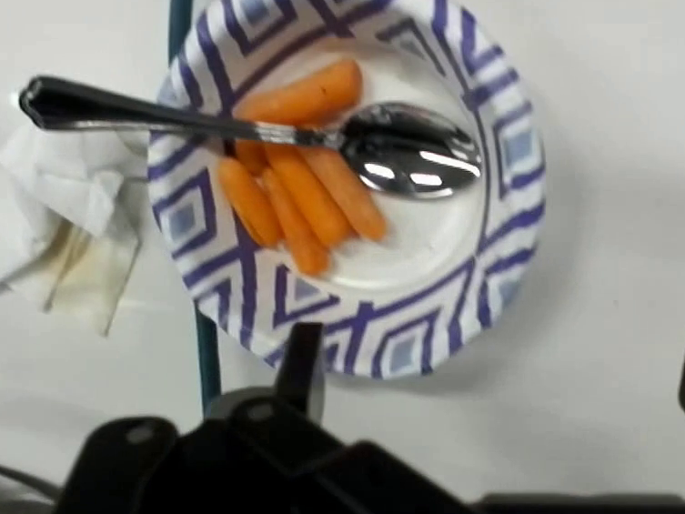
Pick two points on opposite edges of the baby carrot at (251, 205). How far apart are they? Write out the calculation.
Actual size ≈ 3.9 cm
Edges: (223, 158), (275, 244)
Size in the image = sqrt((275 - 223)^2 + (244 - 158)^2) = 100 px
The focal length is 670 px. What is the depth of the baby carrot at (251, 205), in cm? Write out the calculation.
Depth = focal length * actual size / size in the image = 670 * 3.9 / 100 = 26.1 cm
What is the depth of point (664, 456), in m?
0.274
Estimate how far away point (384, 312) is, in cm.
26.6
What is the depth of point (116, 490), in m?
0.094
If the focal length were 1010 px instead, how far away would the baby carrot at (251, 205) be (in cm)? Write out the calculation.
Depth = focal length * actual size / size in the image = 1010 * 3.9 / 100 = 39.4 cm
